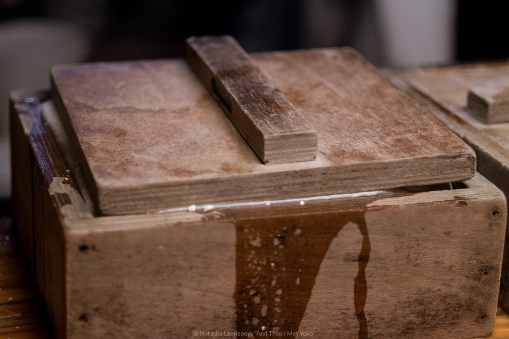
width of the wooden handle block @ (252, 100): 0.044 m.
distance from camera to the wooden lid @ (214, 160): 0.762 m.
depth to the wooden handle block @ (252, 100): 0.822 m.
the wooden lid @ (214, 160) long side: 0.319 m.
